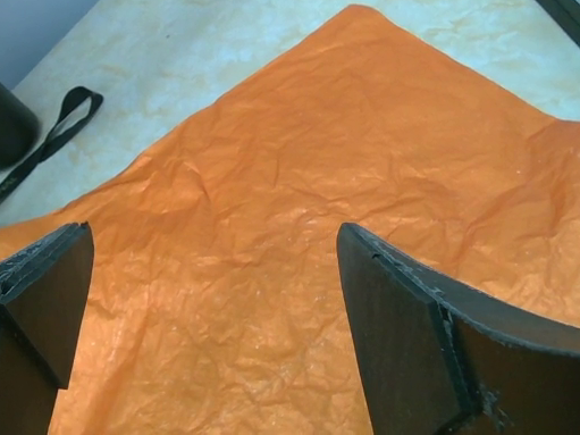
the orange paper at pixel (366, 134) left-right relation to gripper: Right.
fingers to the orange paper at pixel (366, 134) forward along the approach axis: 22.2 cm.
